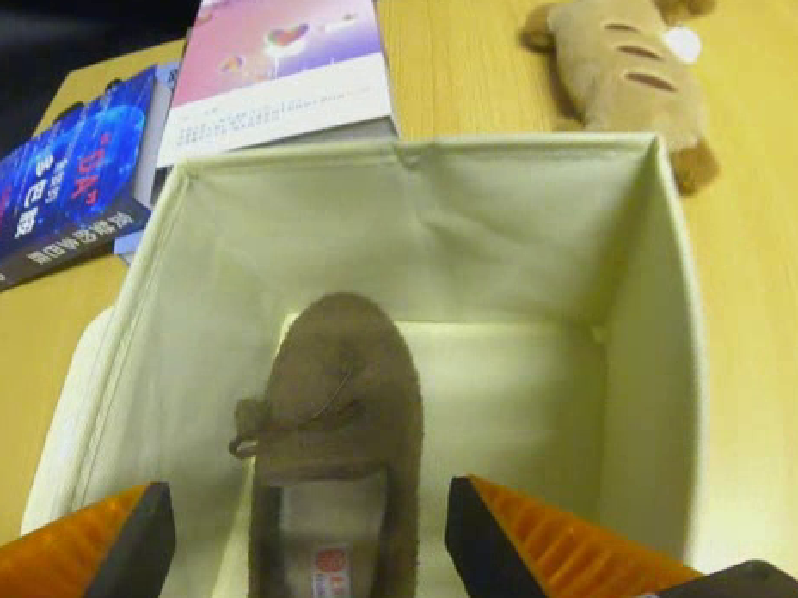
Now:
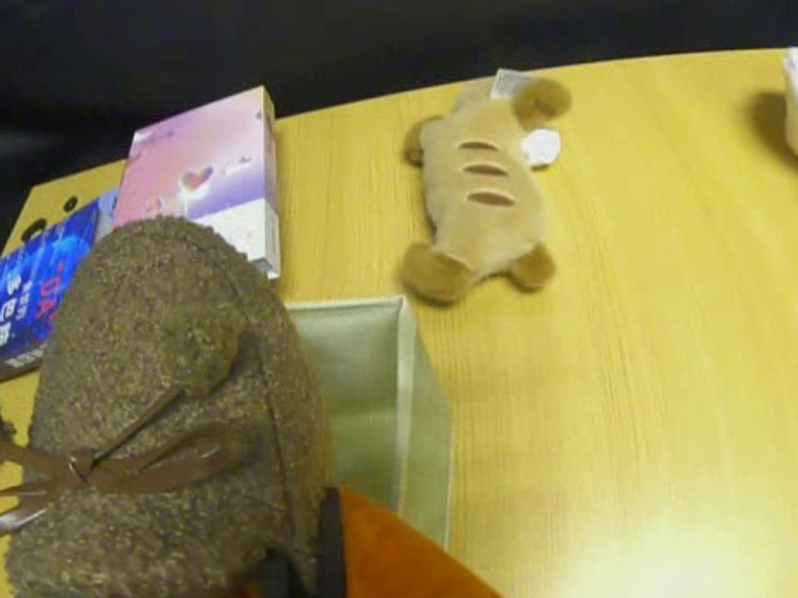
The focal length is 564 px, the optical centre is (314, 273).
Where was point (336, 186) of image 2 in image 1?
[442, 68]
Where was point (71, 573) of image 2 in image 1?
moved
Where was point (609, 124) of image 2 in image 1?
[740, 41]
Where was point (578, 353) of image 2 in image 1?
[741, 266]
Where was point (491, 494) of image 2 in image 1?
hidden
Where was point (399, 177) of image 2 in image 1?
[519, 62]
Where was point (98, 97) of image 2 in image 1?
out of view
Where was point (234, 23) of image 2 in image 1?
out of view
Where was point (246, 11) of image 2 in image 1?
out of view
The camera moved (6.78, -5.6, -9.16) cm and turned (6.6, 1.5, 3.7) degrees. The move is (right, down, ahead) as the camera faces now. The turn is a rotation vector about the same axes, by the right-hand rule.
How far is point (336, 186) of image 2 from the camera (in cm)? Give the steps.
Match in image 1: (442, 68)
Lens distortion: too large to triangulate
Depth by eye ≈ 57.8 cm
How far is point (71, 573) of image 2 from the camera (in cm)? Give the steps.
Match in image 1: it moved, so can't triangulate
Depth by eye ≈ 9.0 cm
